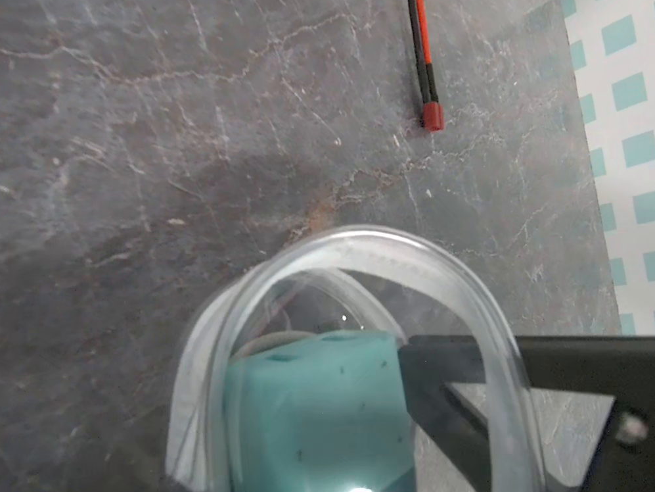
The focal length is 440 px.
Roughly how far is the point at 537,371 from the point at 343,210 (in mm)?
87

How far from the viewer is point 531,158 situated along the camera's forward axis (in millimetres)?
336

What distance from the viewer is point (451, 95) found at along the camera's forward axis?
25.4 cm

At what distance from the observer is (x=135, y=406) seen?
102 mm

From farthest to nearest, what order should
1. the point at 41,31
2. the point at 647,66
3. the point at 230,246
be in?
the point at 647,66
the point at 230,246
the point at 41,31

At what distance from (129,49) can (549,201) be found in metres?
0.324

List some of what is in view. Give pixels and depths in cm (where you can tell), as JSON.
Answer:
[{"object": "red plug", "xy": [432, 116], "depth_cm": 21.8}, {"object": "teal cube charger", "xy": [310, 427]}, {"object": "clear pouch", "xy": [357, 329]}]

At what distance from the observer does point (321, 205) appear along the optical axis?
16.1 centimetres

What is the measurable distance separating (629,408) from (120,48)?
148 millimetres

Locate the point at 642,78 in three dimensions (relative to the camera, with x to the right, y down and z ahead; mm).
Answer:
(341, -166, 484)

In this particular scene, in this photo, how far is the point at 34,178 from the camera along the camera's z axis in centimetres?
9.9

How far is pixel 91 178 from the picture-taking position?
0.107 meters

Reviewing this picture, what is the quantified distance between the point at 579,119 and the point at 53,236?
1.666 feet

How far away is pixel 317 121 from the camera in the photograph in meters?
0.169

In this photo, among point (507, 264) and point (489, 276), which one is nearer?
point (489, 276)

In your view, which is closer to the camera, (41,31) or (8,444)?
(8,444)

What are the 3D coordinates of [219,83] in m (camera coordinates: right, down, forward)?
(-0.032, -0.045, 0.140)

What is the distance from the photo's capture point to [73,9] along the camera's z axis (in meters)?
0.113
